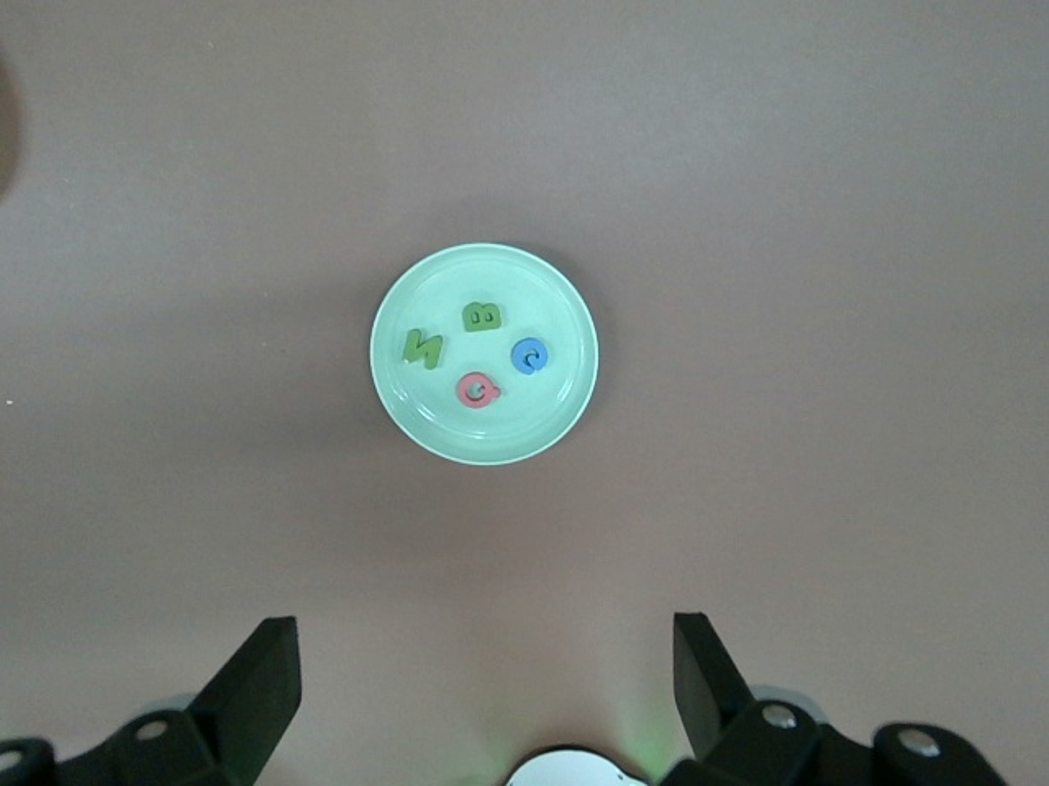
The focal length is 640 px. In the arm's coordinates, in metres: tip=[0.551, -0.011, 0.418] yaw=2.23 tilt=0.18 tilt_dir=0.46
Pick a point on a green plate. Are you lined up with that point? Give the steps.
Green plate: at (482, 331)
Going straight down, the gripper lands at: (526, 328)
Gap right in the image: about -0.040 m
Gap up in the image: about -0.002 m
Image right, in the arm's axes = (cos(yaw), sin(yaw)) = (cos(2.23), sin(2.23)) = (-0.612, 0.790)
Image up, in the arm's axes = (-sin(yaw), cos(yaw)) = (-0.790, -0.612)
Move = gap right * image right + gap up * image up = -0.040 * (-0.612, 0.790) + (-0.002) * (-0.790, -0.612) = (0.026, -0.030) m
Goal = tip + move = (0.551, -0.011) + (0.026, -0.030) = (0.577, -0.041) m
Distance to move = sqrt(0.026^2 + (-0.030)^2) = 0.040 m
Lined up (within 0.02 m)? 0.040 >= 0.02, so no
